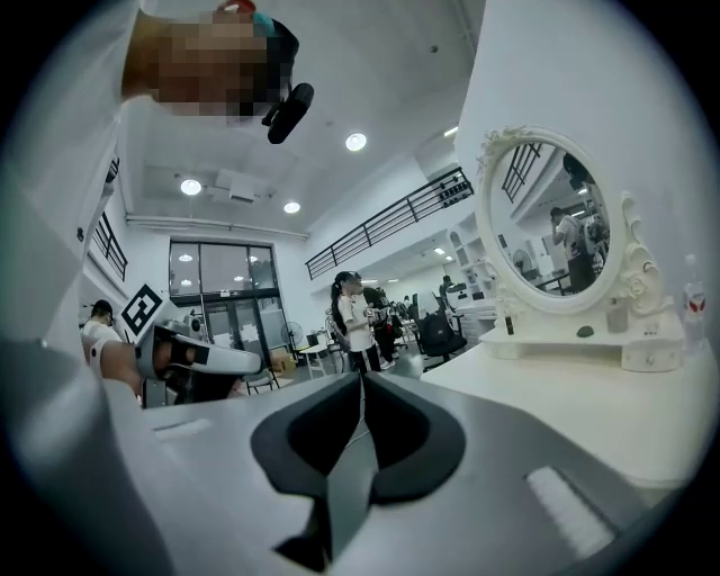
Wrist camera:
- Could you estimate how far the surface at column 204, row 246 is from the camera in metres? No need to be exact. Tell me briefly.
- I'd estimate 3.9 m.
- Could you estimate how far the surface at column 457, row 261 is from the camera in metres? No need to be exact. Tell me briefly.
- I'd estimate 2.4 m.
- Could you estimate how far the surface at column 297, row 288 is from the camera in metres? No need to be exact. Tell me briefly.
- I'd estimate 5.6 m.
